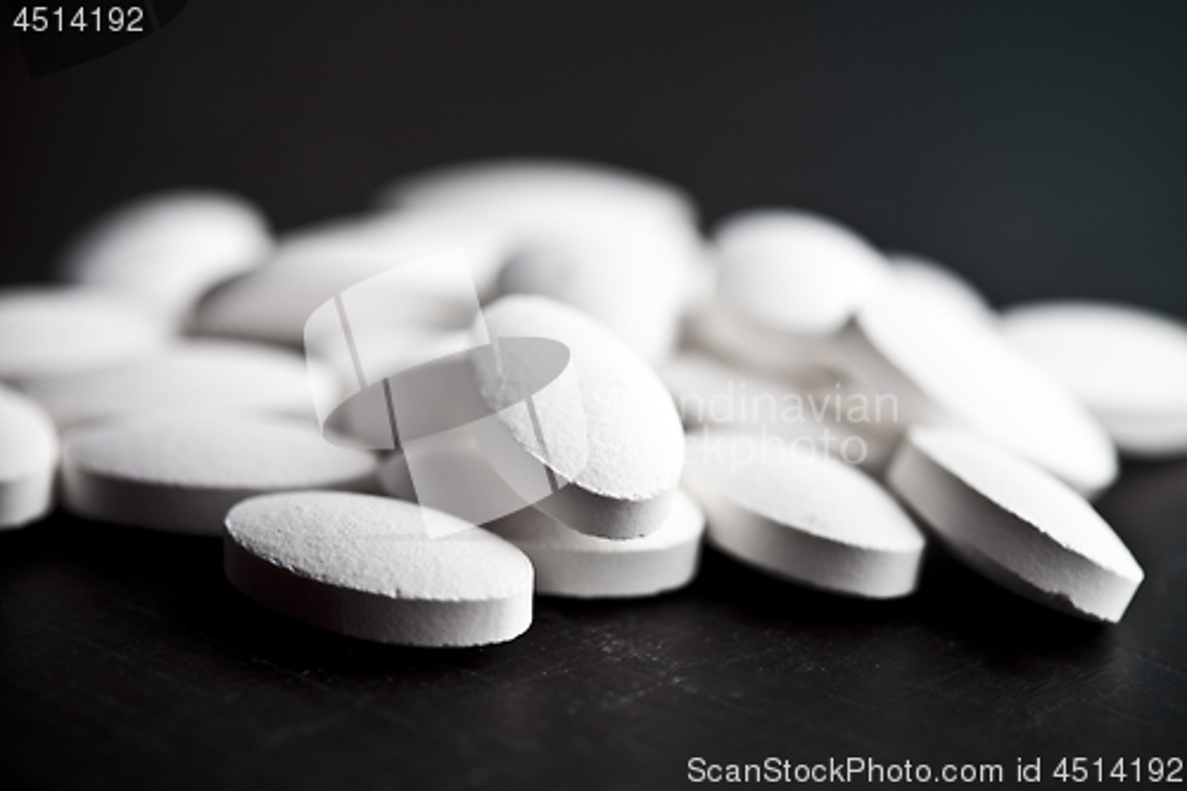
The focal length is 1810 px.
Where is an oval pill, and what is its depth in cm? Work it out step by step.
Position in the image: (198, 466)
Opposite edges: (62, 476), (373, 459)
Size in pixels = sqrt((373 - 62)^2 + (476 - 459)^2) = 311 px
Physical size: about 1.8 cm
Distance = focal length * physical size / size in pixels = 1810 * 1.8 / 311 = 10.5 cm
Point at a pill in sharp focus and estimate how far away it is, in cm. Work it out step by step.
Position in the image: (563, 542)
Opposite edges: (381, 469), (692, 578)
Size in pixels = sqrt((692 - 381)^2 + (578 - 469)^2) = 330 px
Physical size: about 1.8 cm
Distance = focal length * physical size / size in pixels = 1810 * 1.8 / 330 = 9.9 cm
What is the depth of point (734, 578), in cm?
10.4
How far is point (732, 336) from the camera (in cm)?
11.8
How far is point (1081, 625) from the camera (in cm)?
10.1
